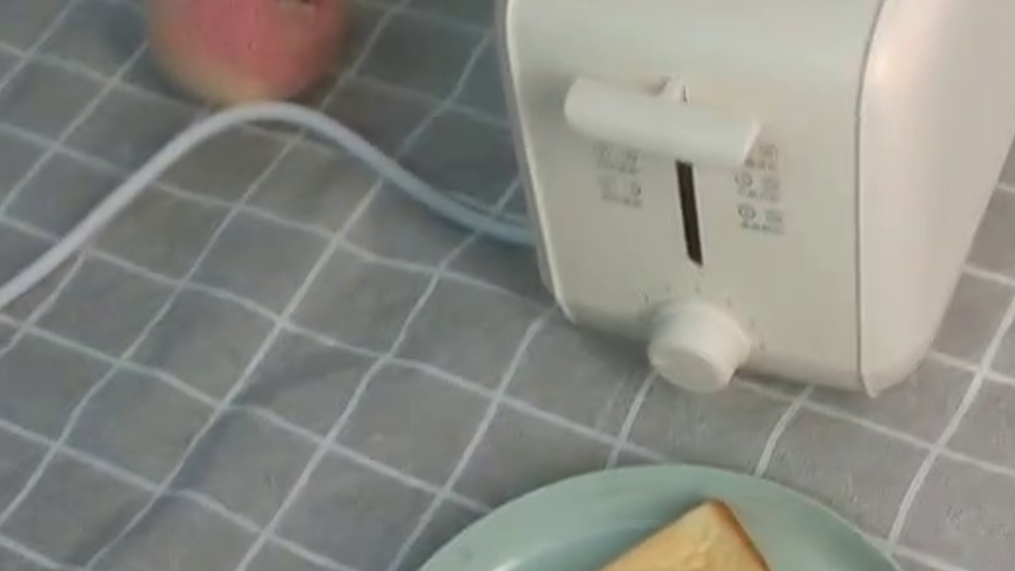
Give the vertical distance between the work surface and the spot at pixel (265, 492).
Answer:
0.0 cm
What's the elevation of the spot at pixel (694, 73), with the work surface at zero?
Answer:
15.2 cm
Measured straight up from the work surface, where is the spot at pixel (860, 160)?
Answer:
13.3 cm
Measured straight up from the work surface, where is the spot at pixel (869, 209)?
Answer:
11.2 cm
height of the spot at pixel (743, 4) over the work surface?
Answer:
16.4 cm
